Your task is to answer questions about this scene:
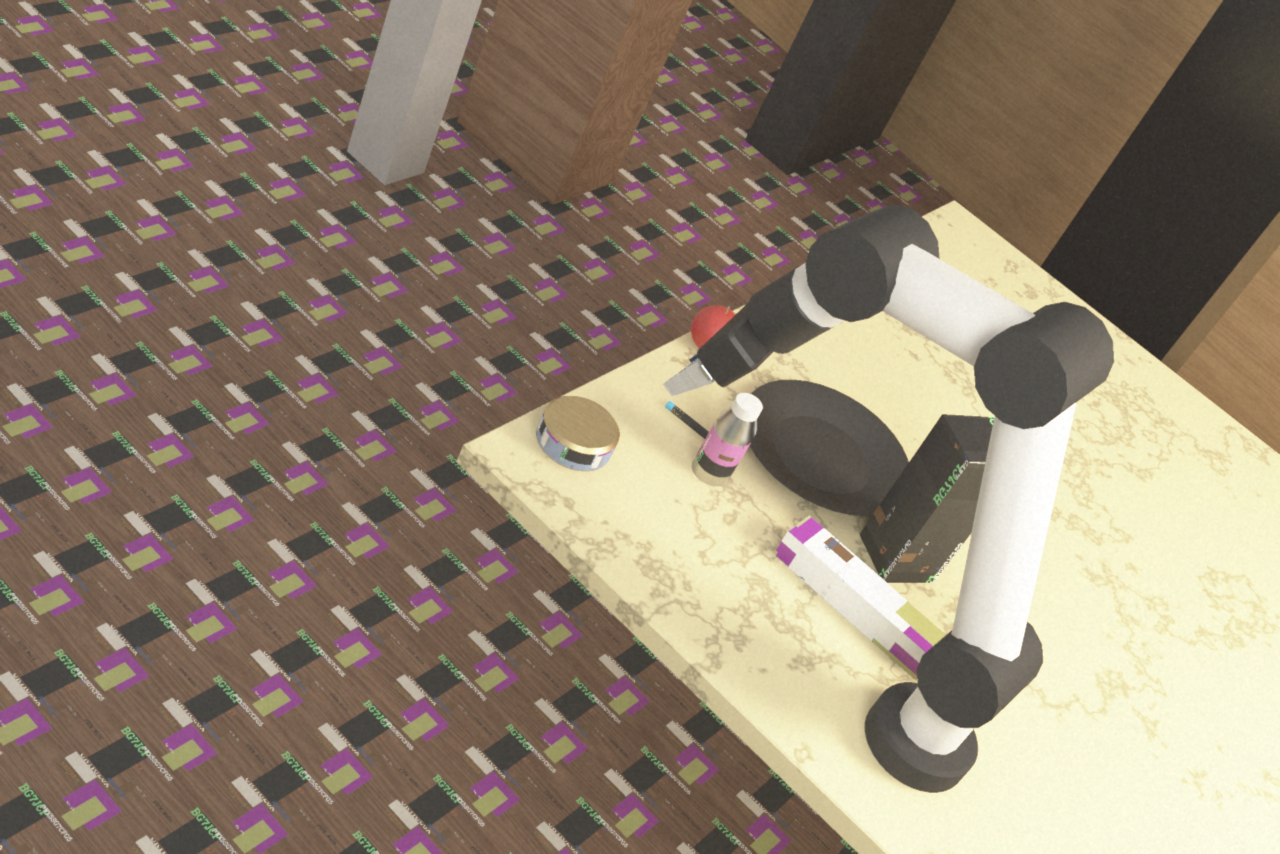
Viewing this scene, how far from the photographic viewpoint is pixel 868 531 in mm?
1712

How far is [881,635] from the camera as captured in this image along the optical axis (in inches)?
63.14

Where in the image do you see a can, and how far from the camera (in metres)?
(577, 433), 1.624 metres

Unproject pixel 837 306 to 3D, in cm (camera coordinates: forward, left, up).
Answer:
(136.4, -17.3, 10.6)

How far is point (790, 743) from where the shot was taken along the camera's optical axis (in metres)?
1.477

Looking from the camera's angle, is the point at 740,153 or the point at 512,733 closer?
the point at 512,733

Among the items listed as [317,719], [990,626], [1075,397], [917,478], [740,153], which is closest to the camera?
[1075,397]

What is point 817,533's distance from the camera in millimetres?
1644

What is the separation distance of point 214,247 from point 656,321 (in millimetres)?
912

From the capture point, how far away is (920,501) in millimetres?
1631

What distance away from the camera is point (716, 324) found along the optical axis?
1824 mm

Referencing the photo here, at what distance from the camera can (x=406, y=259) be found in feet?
10.236

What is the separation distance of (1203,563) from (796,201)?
2.060m

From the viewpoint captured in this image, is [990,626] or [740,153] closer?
[990,626]

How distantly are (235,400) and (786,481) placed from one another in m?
1.291

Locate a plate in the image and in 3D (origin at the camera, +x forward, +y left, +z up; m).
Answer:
[826,446], at (1.812, -0.217, -0.023)

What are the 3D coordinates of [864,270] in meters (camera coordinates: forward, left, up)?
(1.334, -0.192, 0.134)

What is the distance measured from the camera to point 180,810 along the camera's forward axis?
2.110 m

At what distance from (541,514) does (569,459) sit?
77 mm
